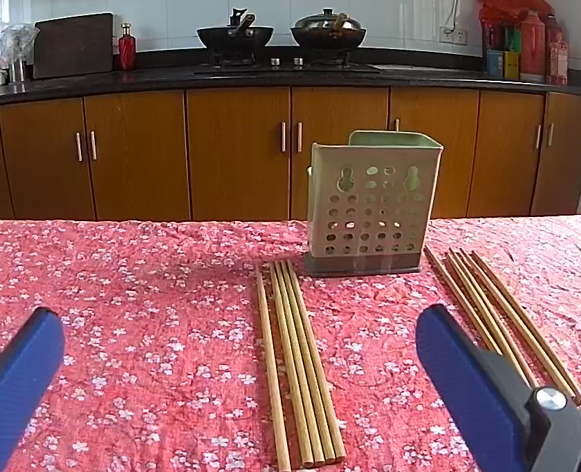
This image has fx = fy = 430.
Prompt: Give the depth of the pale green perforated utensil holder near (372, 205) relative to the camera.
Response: That's 421 mm.

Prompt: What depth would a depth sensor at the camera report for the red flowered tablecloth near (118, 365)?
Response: Depth: 306 mm.

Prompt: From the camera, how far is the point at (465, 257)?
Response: Estimated at 489 mm.

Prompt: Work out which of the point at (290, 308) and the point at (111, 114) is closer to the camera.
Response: The nearer one is the point at (290, 308).

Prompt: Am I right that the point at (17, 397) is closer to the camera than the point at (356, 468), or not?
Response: yes

